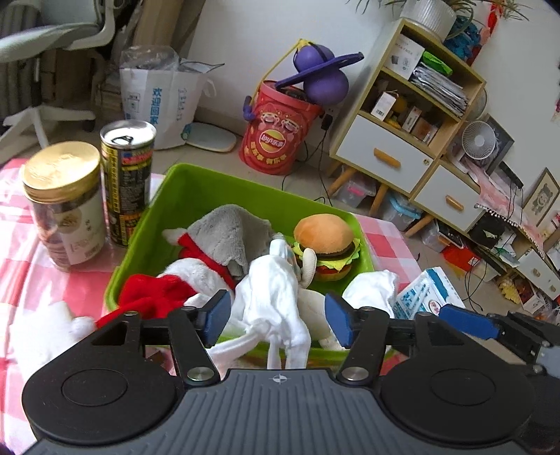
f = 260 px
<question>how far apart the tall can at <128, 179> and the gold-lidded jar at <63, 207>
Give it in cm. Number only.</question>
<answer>7</answer>
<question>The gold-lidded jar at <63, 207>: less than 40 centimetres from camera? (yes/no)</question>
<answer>Yes</answer>
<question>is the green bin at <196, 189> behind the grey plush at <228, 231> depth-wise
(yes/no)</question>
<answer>Yes</answer>
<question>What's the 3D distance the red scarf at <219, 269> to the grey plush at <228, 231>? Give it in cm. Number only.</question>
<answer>3</answer>
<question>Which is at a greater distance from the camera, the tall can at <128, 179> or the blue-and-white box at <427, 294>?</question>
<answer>blue-and-white box</answer>
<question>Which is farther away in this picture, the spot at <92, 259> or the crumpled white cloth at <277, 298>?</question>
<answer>spot at <92, 259></answer>
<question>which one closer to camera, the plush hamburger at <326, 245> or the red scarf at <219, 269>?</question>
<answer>red scarf</answer>
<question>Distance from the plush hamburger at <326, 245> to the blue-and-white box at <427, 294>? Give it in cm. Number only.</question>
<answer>13</answer>
